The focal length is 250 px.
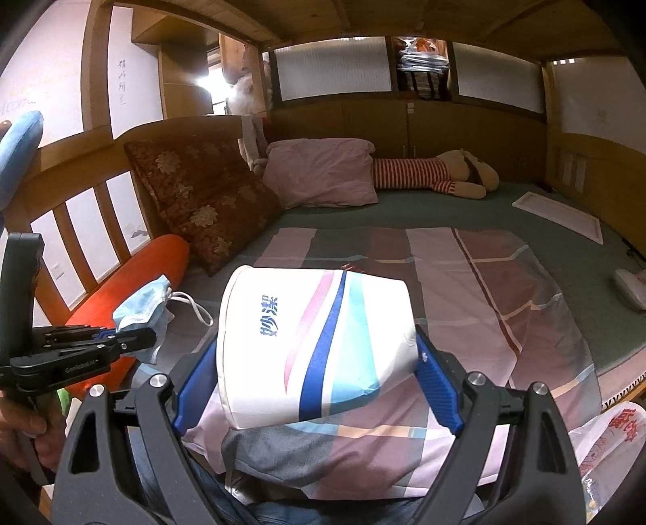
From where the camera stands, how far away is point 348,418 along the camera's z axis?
0.890ft

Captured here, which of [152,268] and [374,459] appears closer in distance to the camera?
[374,459]

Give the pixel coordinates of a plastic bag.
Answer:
[606, 444]

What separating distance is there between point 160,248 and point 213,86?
3.006 meters

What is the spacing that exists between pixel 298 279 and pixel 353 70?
1.622 m

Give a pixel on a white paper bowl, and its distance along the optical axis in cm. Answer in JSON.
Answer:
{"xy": [319, 347], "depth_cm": 9.7}

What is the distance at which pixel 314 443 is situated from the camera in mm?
248

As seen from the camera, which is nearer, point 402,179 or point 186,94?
point 402,179

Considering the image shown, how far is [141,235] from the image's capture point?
5.733 feet

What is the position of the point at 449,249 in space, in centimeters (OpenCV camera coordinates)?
(34.5, -3.4, 59.7)

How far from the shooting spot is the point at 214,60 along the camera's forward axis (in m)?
2.146

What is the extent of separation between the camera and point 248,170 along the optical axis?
0.869 metres

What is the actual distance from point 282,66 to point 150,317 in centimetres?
170.4

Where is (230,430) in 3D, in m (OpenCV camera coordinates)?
(-0.122, 0.231, 0.267)

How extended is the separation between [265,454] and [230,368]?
0.862 ft

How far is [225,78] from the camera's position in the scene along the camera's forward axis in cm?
133.5

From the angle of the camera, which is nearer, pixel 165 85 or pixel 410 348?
pixel 410 348

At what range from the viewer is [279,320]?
0.102m

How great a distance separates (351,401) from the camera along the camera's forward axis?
0.297 feet
